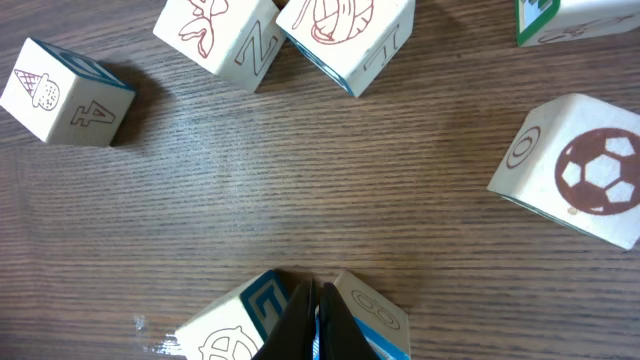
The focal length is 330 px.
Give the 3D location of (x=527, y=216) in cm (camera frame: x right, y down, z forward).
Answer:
(7.2, 1.3, 11.0)

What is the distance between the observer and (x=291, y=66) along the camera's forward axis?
0.417ft

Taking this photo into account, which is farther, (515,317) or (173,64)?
(173,64)

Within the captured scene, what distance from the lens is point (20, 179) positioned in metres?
0.17

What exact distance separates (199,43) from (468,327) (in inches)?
5.30

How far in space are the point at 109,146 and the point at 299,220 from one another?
0.10 metres

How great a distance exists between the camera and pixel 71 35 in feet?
0.50

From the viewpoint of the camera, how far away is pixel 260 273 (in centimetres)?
13.2

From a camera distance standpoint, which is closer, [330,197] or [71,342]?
[330,197]

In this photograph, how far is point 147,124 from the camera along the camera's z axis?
145 millimetres

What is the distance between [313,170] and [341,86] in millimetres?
33

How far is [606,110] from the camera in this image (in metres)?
0.08

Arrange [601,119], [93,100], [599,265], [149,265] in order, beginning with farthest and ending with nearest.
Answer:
[149,265] → [93,100] → [599,265] → [601,119]

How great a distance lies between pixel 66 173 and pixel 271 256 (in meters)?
0.11

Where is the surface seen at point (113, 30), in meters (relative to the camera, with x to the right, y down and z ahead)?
(-0.093, -0.068, 0.147)

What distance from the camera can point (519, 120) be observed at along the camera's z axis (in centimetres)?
10.9

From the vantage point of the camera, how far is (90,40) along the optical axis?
150mm

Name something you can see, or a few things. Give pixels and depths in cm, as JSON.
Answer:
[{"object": "football", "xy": [579, 171], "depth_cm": 8.0}]
